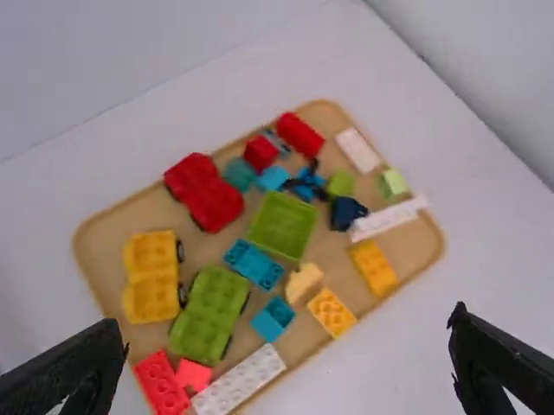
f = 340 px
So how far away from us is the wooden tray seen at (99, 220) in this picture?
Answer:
approximately 39.2 centimetres
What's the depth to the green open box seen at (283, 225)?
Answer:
approximately 38.7 centimetres
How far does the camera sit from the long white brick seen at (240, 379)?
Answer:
approximately 34.2 centimetres
